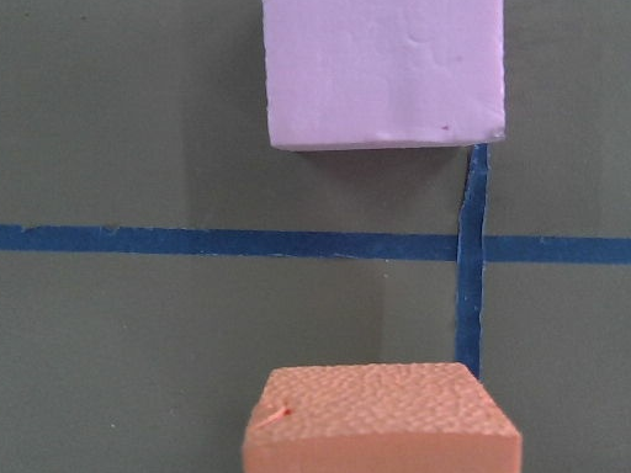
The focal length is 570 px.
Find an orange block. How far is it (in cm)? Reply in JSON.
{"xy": [414, 434], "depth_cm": 11.7}
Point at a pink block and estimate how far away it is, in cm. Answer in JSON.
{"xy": [383, 3], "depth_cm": 14.6}
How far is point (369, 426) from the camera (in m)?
0.120
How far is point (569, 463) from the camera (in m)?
0.214
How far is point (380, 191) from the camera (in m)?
0.208
